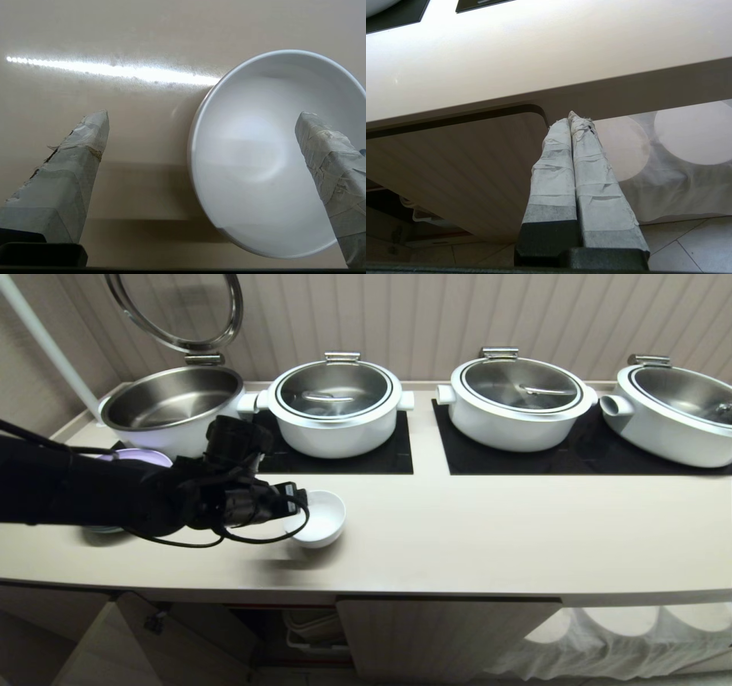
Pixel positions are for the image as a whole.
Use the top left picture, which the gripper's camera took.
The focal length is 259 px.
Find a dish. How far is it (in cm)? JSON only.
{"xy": [265, 147], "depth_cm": 19.2}
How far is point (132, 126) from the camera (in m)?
0.189
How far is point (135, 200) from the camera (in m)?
0.192
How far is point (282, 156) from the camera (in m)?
0.191
